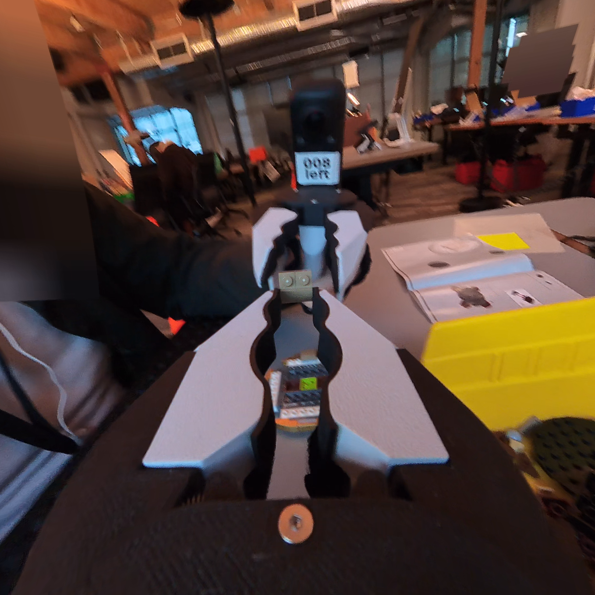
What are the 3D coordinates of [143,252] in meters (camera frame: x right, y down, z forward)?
(-0.206, -0.059, 0.407)

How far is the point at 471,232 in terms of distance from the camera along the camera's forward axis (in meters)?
0.599

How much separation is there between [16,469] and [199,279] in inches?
10.33

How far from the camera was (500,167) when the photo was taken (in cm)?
329.3

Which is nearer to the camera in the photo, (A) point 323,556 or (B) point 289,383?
(A) point 323,556

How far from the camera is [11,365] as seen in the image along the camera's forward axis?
27.8 centimetres

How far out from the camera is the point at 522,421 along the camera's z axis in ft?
0.688

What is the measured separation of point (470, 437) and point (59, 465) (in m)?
0.375

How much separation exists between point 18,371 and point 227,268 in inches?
9.28

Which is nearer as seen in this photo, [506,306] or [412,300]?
[506,306]

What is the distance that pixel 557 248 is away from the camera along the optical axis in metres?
0.465

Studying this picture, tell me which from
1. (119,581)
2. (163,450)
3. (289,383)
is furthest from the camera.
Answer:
(289,383)

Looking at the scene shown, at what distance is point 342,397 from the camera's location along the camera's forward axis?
7.7 cm

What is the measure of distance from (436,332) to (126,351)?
37.8cm

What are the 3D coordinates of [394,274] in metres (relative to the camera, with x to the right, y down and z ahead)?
(0.163, -0.036, 0.495)

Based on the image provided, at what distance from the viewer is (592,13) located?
5.070 m

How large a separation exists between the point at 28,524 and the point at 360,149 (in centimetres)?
209.2

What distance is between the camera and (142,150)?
397.7 cm

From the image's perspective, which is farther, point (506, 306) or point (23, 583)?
point (506, 306)

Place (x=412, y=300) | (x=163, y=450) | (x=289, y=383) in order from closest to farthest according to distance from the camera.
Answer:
1. (x=163, y=450)
2. (x=289, y=383)
3. (x=412, y=300)

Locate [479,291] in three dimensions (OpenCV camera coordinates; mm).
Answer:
(242, -5, 390)

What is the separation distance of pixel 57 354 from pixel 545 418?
452 mm

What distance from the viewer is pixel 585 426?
19.6cm
